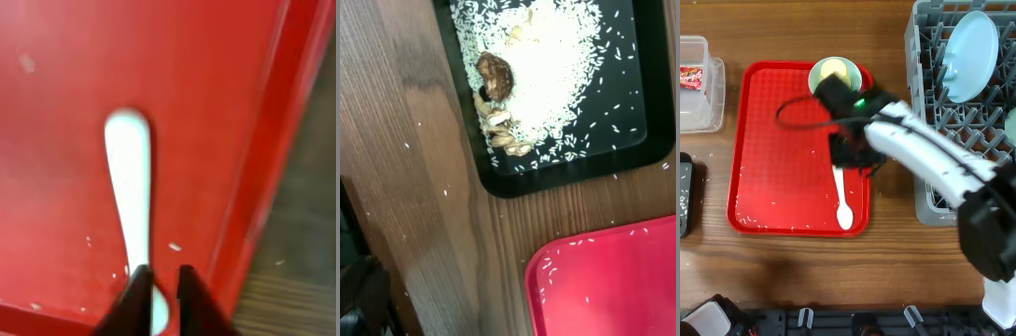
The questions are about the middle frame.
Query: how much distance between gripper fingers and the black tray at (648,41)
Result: about 0.284 metres
